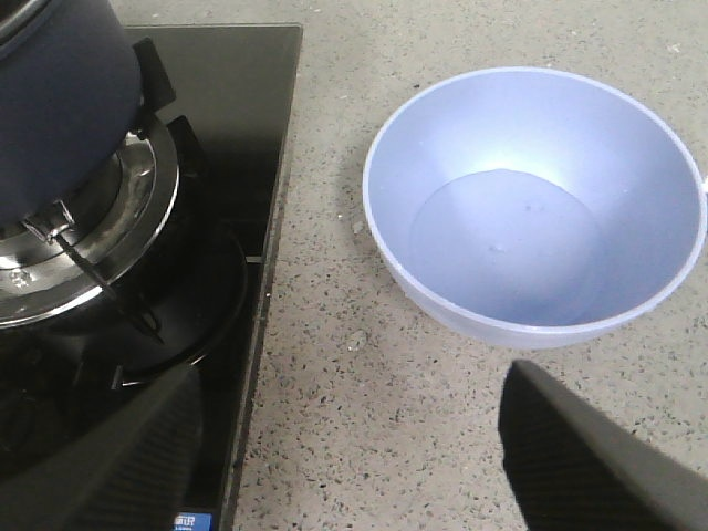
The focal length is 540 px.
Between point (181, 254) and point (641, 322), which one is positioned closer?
point (641, 322)

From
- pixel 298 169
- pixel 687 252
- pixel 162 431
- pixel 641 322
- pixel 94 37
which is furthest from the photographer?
pixel 298 169

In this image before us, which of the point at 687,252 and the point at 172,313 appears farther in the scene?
the point at 172,313

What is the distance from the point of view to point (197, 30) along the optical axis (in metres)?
0.426

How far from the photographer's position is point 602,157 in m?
0.285

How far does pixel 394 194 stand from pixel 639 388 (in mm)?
155

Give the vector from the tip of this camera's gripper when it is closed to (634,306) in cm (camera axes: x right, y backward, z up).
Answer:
(10.7, -9.5, 1.1)

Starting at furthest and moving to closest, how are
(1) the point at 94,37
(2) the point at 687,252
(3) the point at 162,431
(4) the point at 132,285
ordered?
(4) the point at 132,285 → (1) the point at 94,37 → (2) the point at 687,252 → (3) the point at 162,431

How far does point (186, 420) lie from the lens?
10.3cm

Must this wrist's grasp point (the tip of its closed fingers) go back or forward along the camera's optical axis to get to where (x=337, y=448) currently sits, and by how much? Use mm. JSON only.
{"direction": "forward", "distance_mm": 143}

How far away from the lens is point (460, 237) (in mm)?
309

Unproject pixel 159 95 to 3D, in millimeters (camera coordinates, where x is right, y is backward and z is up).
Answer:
(-130, -356, 104)

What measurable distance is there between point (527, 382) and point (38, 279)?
0.292 m

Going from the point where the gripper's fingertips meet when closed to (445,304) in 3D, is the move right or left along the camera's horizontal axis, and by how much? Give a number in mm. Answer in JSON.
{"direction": "right", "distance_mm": 34}

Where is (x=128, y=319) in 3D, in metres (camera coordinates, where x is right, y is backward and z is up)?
(-0.124, -0.295, -0.035)

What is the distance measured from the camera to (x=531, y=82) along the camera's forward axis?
0.283m

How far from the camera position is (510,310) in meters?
0.285

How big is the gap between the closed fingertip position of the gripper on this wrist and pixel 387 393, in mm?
160

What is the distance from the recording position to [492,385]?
270 mm

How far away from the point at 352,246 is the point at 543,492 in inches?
9.05

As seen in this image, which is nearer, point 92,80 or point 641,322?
point 92,80

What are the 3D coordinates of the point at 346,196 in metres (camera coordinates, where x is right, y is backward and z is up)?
(-0.007, -0.337, 0.036)

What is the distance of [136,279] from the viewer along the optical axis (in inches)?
12.12

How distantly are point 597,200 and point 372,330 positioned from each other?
0.141 metres

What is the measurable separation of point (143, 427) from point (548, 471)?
0.223 feet

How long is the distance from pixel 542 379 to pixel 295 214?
0.808 feet

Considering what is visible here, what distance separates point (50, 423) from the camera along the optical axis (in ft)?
0.872
